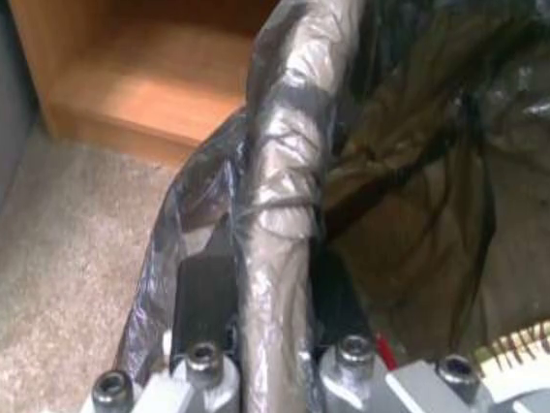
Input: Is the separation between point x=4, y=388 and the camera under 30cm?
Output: no
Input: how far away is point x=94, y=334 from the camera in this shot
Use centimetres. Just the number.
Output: 58.6
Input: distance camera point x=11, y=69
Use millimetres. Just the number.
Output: 631
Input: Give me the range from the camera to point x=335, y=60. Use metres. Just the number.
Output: 0.124
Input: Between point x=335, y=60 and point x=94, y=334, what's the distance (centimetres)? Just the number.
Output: 54.7
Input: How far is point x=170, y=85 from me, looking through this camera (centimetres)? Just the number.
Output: 71.3
